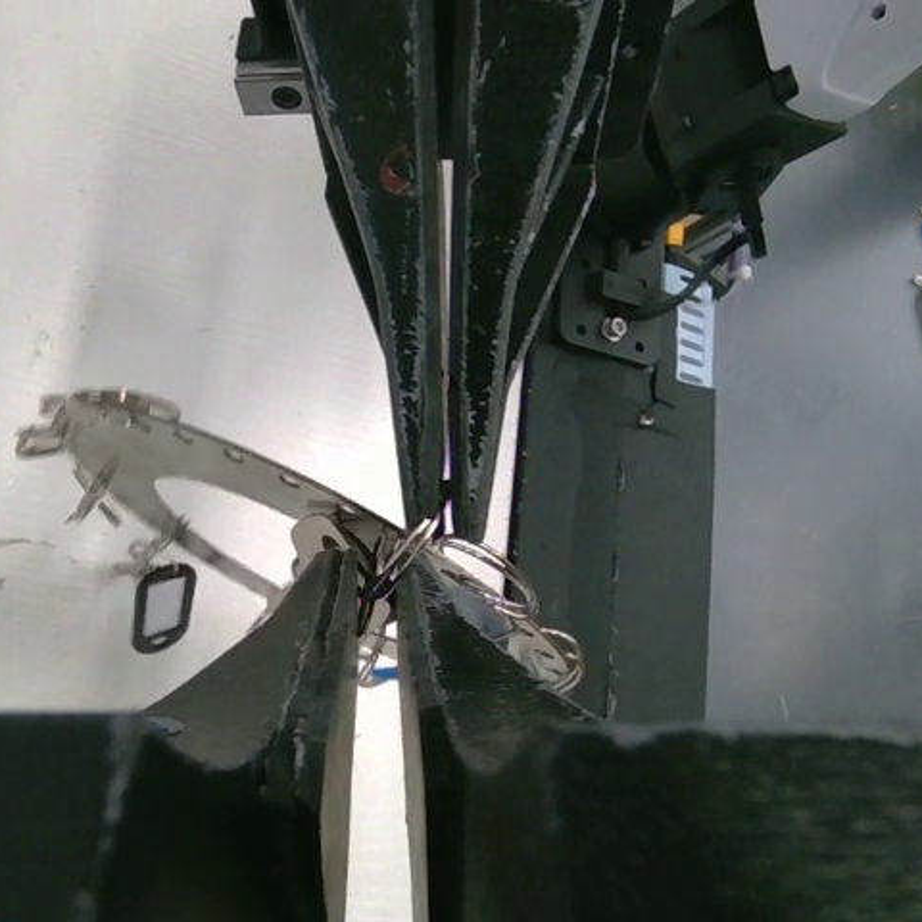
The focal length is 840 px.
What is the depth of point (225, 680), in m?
0.087
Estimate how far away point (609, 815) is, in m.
0.031
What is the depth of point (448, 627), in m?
0.105
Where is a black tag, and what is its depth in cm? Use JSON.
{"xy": [162, 613], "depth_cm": 35.8}
